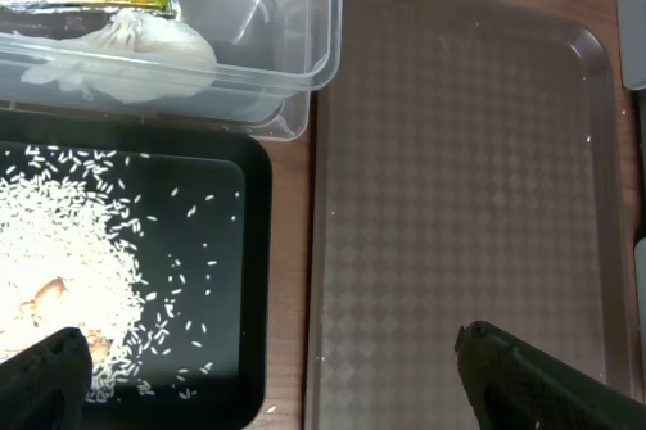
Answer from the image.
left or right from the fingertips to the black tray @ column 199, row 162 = left
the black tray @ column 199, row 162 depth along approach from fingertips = 0.214 metres
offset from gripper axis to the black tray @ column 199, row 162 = 0.051 metres left / 0.037 metres down
